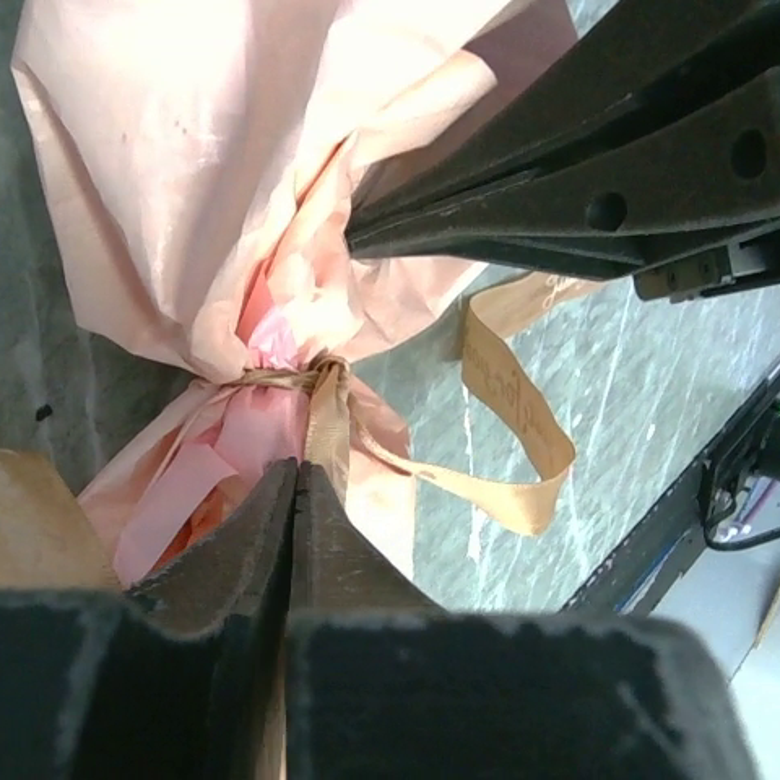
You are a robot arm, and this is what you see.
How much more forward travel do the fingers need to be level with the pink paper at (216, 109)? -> around 4.3 centimeters
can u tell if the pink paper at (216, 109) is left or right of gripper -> left
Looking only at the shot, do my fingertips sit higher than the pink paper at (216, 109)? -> no
